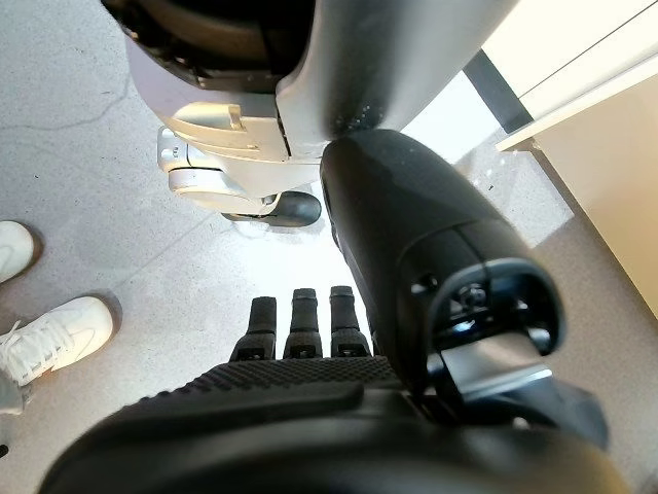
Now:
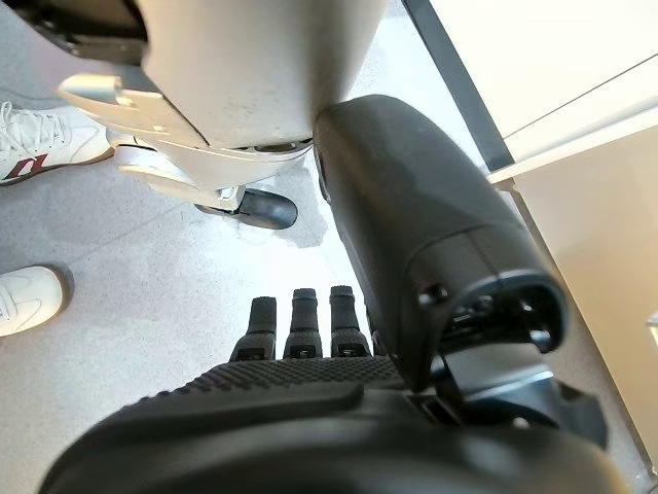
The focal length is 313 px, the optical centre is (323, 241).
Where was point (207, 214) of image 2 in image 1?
[235, 222]
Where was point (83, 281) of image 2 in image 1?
[130, 303]
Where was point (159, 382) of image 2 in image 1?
hidden
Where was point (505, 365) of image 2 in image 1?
on the gripper
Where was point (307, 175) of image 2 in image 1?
hidden
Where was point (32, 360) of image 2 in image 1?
[95, 385]
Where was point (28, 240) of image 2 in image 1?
[71, 272]
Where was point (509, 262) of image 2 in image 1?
on the gripper
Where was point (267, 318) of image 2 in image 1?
on the gripper
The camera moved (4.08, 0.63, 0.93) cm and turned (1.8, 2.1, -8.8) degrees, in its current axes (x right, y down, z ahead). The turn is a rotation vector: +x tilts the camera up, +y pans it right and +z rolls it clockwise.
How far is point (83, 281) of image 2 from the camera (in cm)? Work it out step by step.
Same point in image 1: (130, 303)
Lens distortion: small
With the camera's turn undone = (130, 303) rotated by (-1.8, -2.1, 8.8) degrees = (104, 283)
Disparity in x = 104 - 83 = 21 px
Pixels from centre = 104 - 323 = -219 px
Depth = (focal length * move right - pixels from centre * move ahead) / disparity = (313 * 4.08 - (-219) * 0.93) / 21 = (1277.04 - (-203.67)) / 21 = 1480.71 / 21 = 70.5 cm
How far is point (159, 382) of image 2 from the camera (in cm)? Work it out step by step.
Same point in image 1: hidden, so can't triangulate
Depth by eye ~ 72.2 cm
